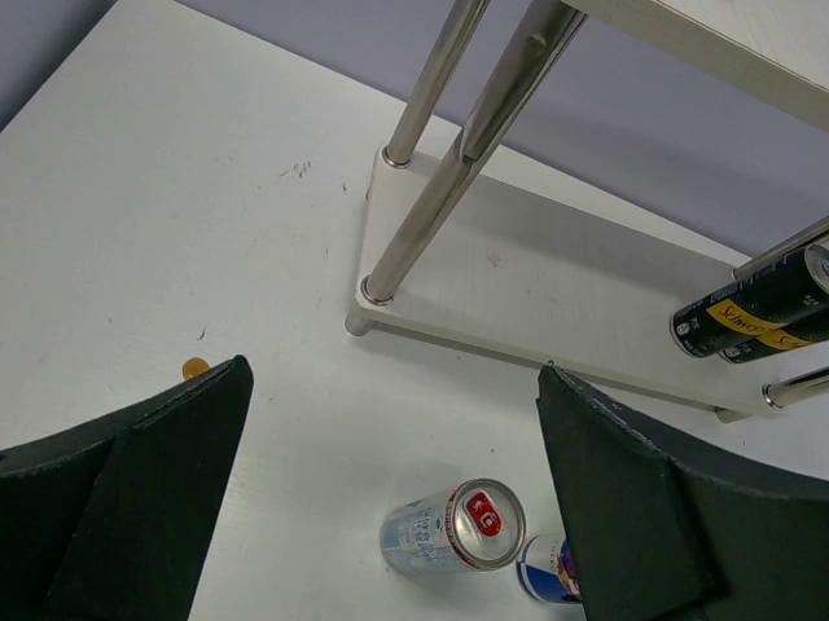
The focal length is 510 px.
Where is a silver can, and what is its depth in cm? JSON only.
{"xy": [468, 527], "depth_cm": 29.8}
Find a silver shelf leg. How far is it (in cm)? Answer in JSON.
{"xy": [456, 35], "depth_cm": 38.4}
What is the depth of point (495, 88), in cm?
25.1
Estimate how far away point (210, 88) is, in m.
0.54
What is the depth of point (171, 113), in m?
0.51
